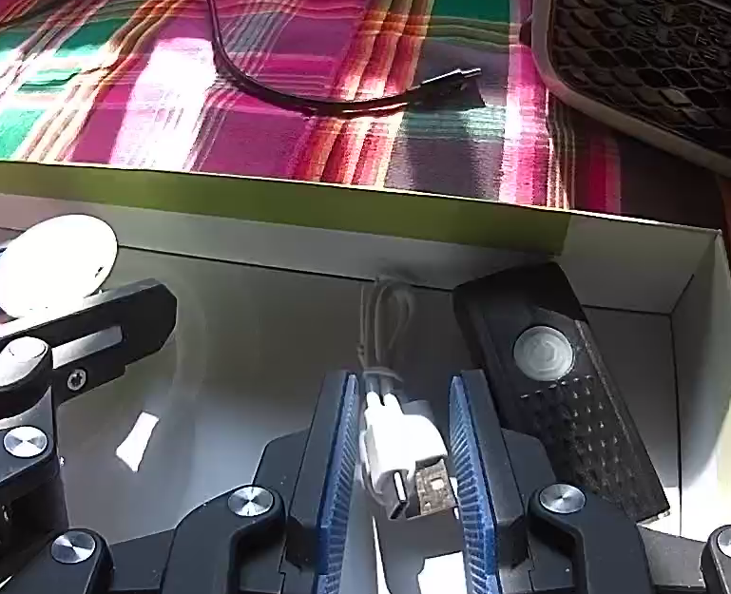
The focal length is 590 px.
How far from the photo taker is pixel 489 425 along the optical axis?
100 mm

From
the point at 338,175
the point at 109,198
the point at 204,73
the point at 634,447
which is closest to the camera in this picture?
the point at 634,447

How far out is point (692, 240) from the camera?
12.1cm

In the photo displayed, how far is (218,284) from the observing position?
0.165 meters

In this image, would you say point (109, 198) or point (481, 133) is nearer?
point (109, 198)

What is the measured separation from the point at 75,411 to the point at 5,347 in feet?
0.171

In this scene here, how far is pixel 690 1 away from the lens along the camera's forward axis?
13.2 cm

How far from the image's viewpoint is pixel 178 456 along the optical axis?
5.39 inches

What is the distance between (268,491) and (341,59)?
0.190 meters

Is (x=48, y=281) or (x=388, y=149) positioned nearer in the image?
(x=48, y=281)

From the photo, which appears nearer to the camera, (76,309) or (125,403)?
(76,309)

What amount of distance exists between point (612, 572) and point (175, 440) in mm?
109

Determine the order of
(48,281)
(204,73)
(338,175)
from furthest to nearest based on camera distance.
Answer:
(204,73) > (338,175) > (48,281)

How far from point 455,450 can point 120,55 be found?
9.56 inches

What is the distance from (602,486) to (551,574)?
0.037 metres

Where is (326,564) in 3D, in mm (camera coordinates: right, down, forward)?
(-6, 38, 77)

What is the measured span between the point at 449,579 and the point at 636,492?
4.4 centimetres

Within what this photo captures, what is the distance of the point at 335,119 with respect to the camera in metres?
0.202

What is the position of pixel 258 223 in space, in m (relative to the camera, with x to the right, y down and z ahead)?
(-0.028, -0.019, 0.151)

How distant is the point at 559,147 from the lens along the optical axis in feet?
0.599

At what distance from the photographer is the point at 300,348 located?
5.96 inches

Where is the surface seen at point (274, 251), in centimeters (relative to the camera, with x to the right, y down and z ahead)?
(-2.5, -1.2, 15.8)

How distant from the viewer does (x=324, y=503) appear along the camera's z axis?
8.5cm
